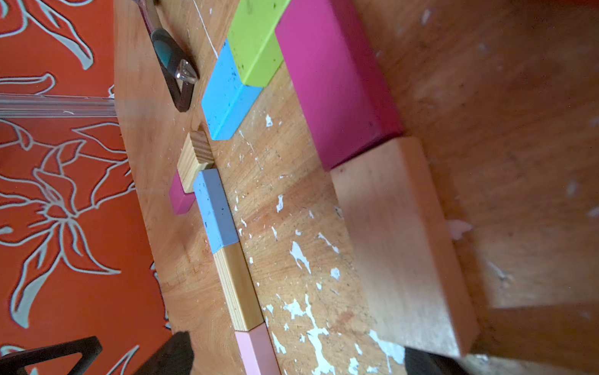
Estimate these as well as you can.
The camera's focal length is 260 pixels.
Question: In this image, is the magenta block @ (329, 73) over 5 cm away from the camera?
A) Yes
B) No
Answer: A)

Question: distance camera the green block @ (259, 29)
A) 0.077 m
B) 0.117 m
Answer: B)

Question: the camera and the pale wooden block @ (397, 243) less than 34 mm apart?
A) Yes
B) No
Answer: B)

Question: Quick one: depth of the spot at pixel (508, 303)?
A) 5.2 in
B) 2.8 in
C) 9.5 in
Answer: B)

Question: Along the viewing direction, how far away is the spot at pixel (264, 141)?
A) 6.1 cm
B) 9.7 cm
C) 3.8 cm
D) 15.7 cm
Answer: D)

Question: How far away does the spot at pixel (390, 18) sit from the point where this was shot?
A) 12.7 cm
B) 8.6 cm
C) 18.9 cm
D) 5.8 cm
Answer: B)

